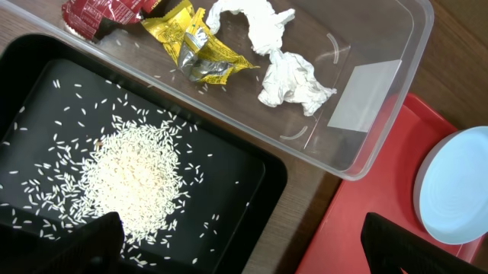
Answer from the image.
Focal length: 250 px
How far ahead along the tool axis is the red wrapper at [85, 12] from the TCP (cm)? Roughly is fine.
around 17 cm
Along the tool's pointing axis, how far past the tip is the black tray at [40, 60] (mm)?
around 157 mm
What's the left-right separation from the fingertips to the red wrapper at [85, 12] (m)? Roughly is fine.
left: 0.14 m
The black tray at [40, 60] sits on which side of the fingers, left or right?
left
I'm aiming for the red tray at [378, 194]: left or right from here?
right
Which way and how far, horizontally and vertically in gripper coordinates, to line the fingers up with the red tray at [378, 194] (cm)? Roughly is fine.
right: 19 cm / down: 16 cm
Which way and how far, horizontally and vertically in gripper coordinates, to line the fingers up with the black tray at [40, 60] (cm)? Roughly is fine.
left: 18 cm / up: 4 cm
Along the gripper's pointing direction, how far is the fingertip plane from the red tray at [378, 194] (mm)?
around 211 mm
